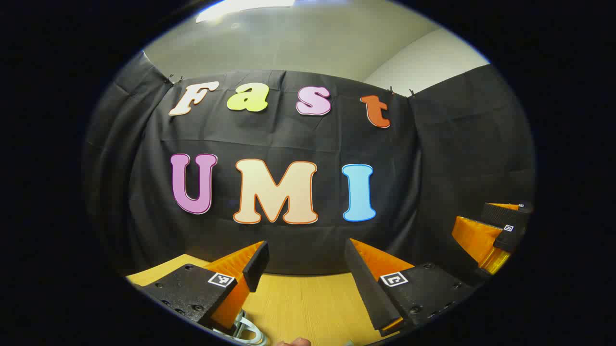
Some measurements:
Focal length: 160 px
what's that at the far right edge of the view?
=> it's a black and orange piece that looks like another gripper finger, with a small square marker on it.
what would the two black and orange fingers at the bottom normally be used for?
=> gripping and picking things up
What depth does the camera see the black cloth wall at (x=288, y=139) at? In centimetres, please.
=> 63.8
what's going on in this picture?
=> it's a fisheye view of gripper fingers over a wooden surface, facing a dark backdrop with colourful letters spelling "fast umi".
